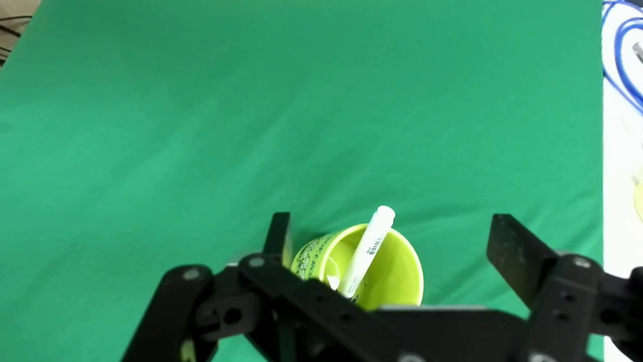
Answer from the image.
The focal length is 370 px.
**Question:** hey which is further back, the point at x=493, y=94 or the marker at pixel x=369, y=252
**Answer:** The point at x=493, y=94

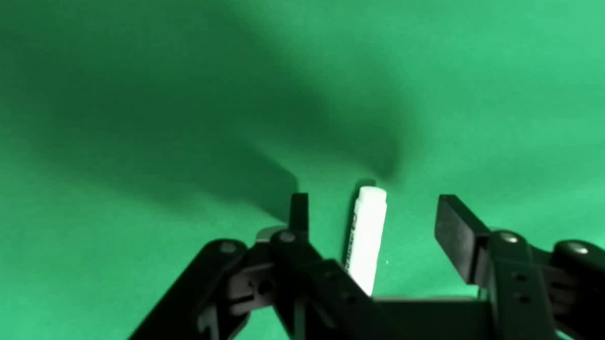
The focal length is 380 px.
**Question:** hey which is further back, the point at x=20, y=170 or the marker at pixel x=369, y=236
**Answer:** The marker at pixel x=369, y=236

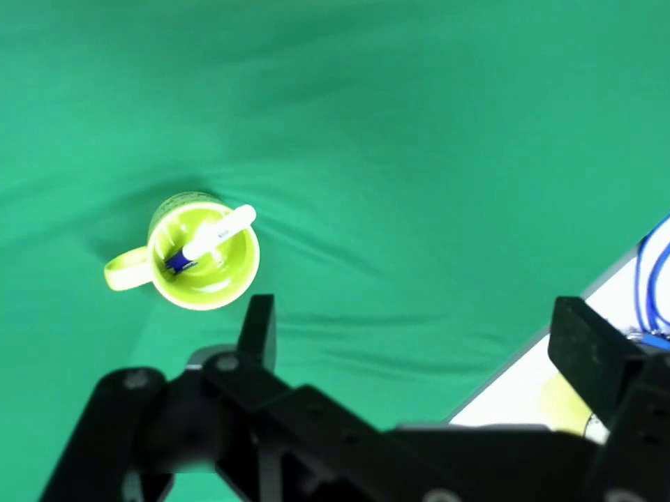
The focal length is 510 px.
**Question:** hey which is further back, the blue marker at pixel x=218, y=234 or the point at x=352, y=65
**Answer:** The point at x=352, y=65

